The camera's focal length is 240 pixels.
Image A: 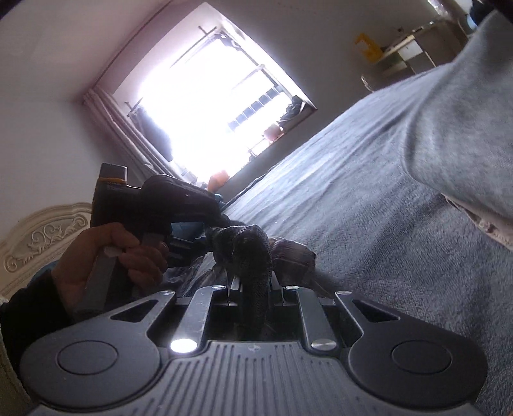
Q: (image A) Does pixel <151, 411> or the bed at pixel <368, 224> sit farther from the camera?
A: bed at pixel <368, 224>
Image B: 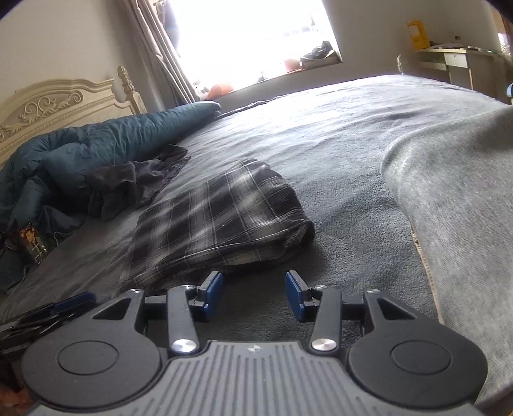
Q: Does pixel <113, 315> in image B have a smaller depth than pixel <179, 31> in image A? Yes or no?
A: yes
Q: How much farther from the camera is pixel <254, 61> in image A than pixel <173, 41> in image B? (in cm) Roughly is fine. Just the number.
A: 50
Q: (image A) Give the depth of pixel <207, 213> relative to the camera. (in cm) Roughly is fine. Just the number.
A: 26
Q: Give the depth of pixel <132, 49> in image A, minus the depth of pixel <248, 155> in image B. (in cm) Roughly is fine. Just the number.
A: 131
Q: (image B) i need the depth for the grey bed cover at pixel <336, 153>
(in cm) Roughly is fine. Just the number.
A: 38
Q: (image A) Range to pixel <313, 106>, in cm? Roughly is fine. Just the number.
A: 200
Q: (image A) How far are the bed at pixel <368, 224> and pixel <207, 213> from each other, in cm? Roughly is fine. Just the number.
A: 17
